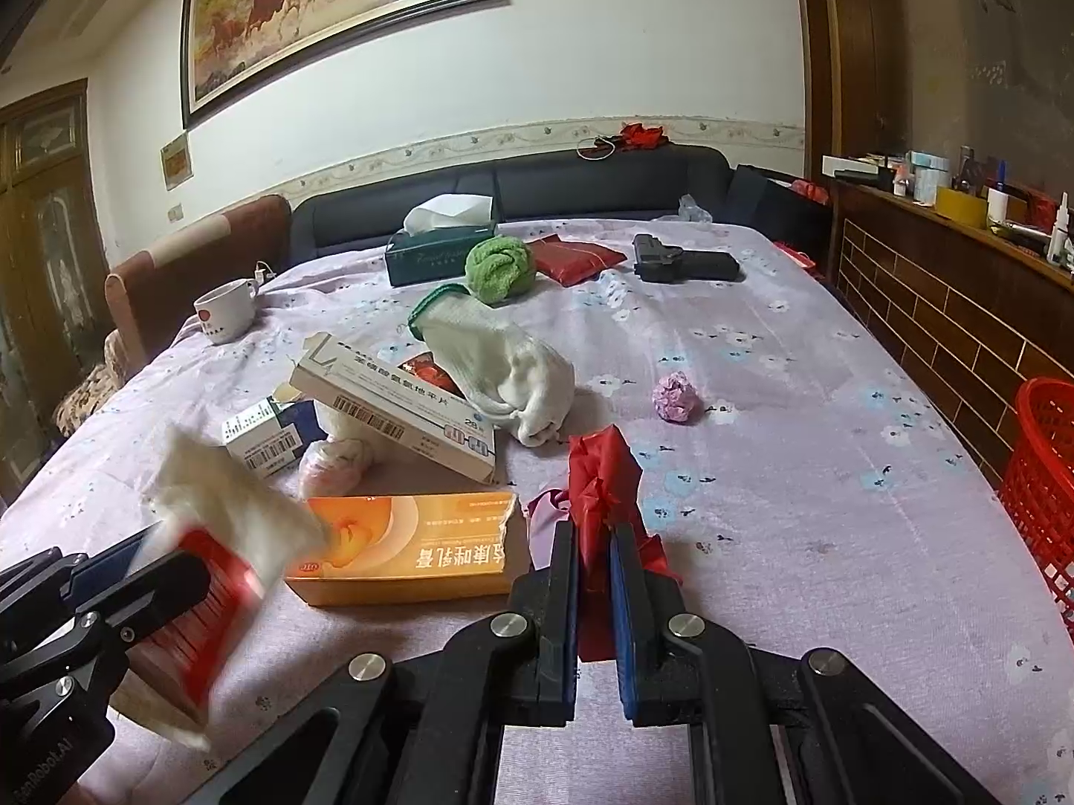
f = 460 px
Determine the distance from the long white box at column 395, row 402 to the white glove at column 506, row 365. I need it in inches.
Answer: Approximately 2.4 in.
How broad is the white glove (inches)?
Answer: Maybe 1.9 in.
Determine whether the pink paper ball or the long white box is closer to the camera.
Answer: The long white box, I think.
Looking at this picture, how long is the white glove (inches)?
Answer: Somewhere around 3.9 in.
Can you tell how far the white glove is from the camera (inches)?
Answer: Roughly 9.3 in from the viewpoint.
